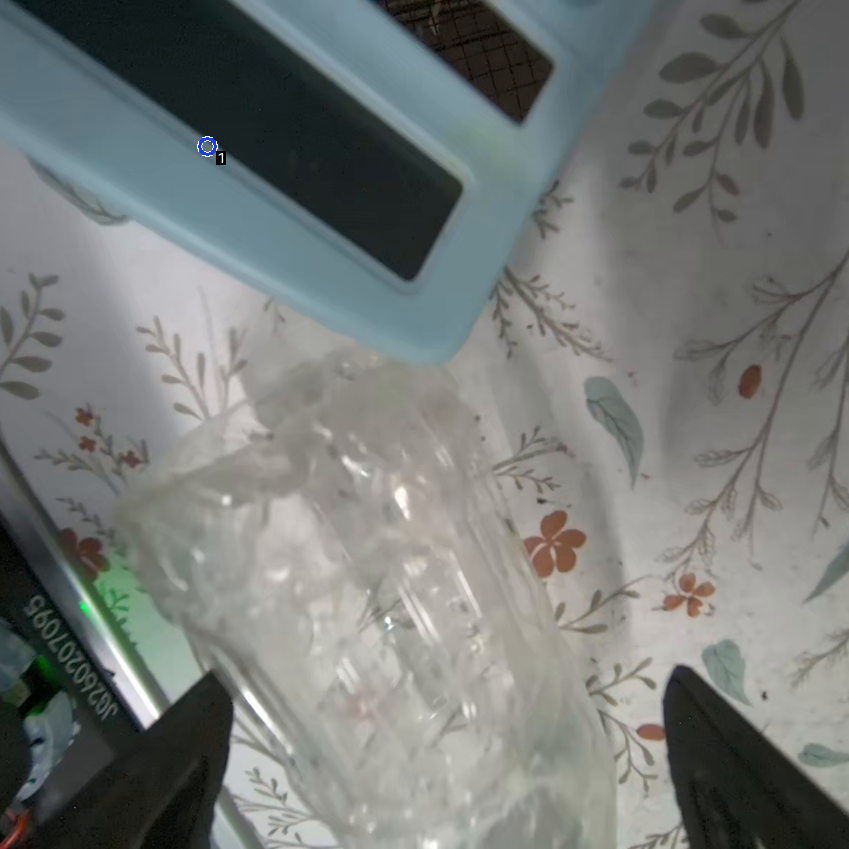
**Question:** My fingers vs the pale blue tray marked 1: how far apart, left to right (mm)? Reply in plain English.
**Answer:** About 31 mm to the left, I think.

